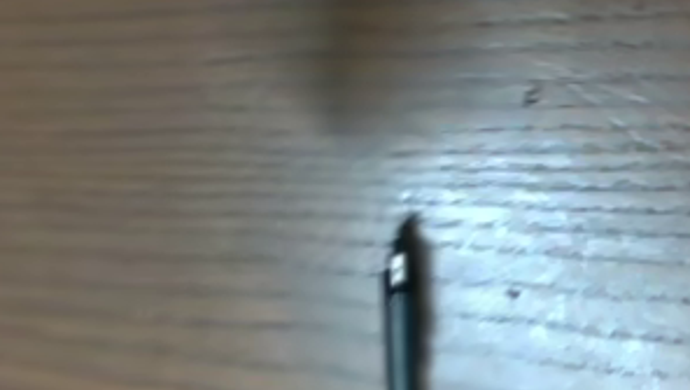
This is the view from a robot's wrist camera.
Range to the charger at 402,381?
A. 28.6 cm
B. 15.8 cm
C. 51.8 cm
B.
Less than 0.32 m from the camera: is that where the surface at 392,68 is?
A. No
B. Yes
B.
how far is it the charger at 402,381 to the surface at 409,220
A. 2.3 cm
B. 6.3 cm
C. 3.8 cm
C.
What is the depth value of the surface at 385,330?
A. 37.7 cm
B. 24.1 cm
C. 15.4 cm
C.
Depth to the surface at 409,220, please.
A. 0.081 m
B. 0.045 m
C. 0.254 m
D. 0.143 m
D.
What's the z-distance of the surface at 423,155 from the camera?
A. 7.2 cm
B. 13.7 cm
B.
